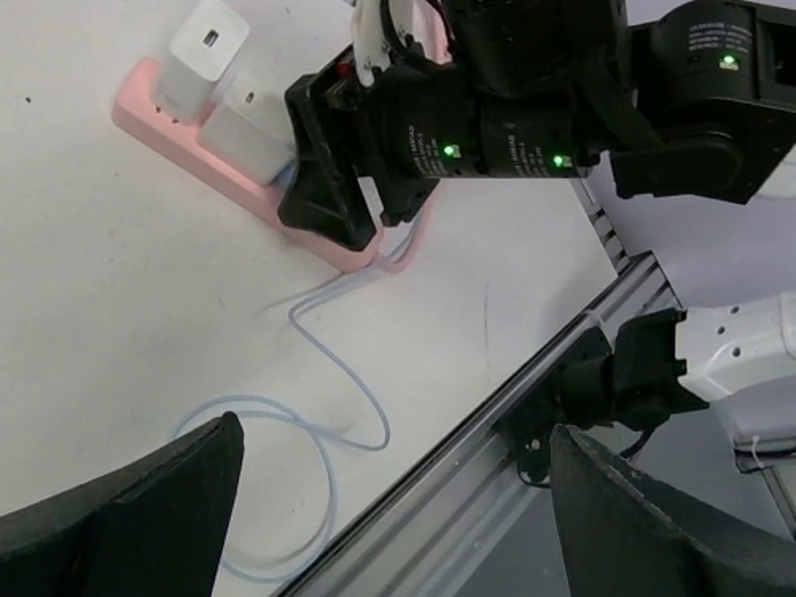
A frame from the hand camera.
Tell me whether the pink power strip needs to go down or up in the image to reach the plug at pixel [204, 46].
Answer:
up
If the camera stays put, does the plug need to go right or left to end up horizontally centred?
Answer:
right
Which direction must the pink power strip be moved, horizontally, to be centred in the photograph?
Answer:
right
